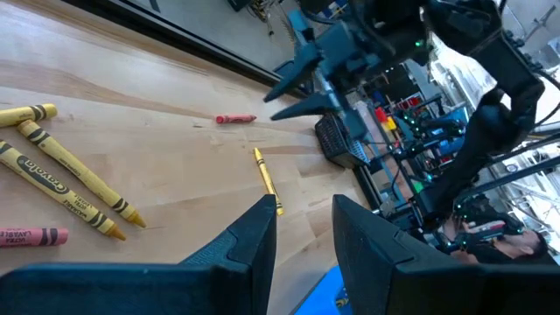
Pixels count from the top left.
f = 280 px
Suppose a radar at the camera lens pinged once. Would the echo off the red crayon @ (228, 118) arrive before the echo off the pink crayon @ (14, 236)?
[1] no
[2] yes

[1] no

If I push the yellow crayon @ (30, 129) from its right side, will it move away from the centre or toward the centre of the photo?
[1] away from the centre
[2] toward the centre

[1] away from the centre

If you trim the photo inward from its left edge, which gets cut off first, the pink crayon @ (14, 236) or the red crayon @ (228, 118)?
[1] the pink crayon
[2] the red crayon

[1] the pink crayon

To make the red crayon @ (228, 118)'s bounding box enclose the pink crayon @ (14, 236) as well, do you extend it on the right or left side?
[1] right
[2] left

[2] left

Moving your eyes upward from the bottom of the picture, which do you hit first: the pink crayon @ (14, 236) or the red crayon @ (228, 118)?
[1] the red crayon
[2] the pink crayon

[2] the pink crayon

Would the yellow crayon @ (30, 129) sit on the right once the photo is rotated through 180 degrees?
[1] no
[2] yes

[2] yes

